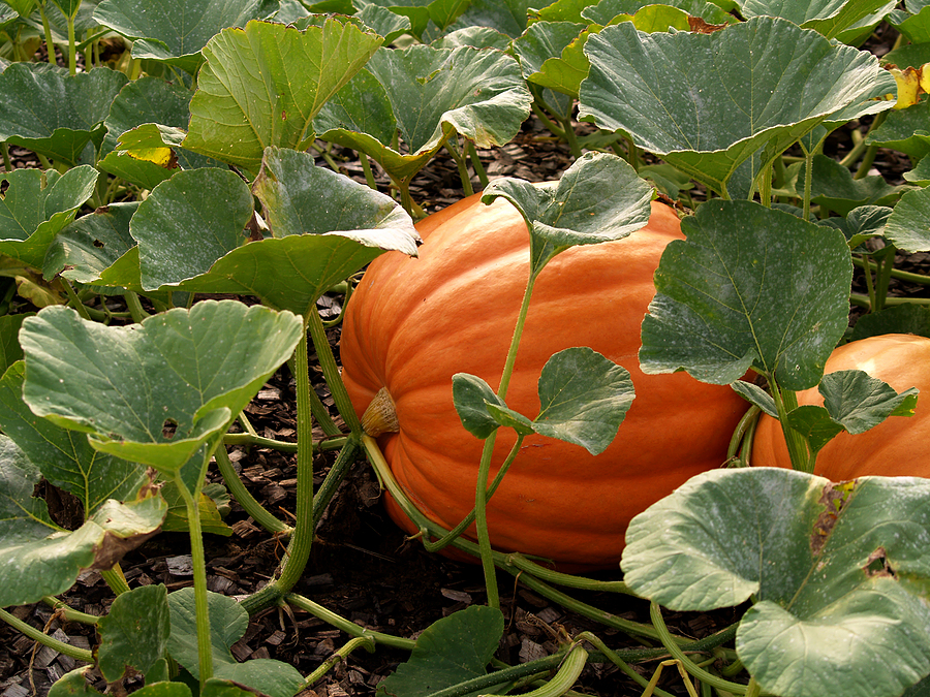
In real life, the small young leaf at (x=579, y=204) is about 0.18 m long.
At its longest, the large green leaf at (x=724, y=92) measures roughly 0.35 m.
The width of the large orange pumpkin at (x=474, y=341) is 0.45 m.
